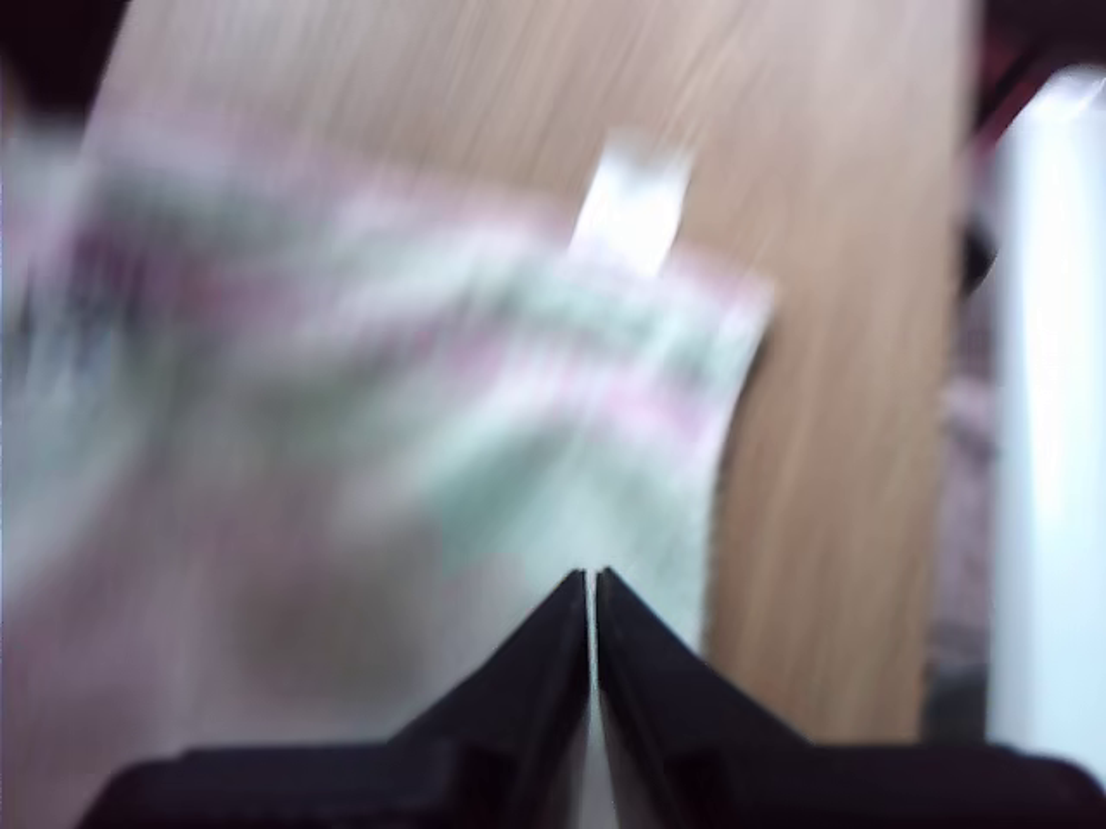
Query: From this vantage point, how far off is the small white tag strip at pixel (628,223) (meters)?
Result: Around 0.251 m.
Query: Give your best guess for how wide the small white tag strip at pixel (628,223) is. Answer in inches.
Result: Around 1.2 in.
